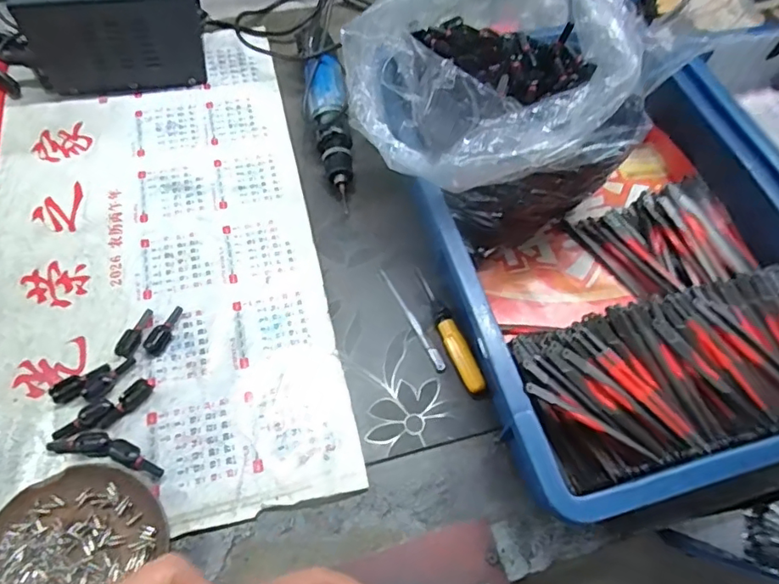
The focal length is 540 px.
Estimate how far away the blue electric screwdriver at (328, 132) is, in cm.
52.2
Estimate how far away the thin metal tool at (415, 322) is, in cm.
44.6
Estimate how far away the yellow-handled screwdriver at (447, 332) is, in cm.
43.5
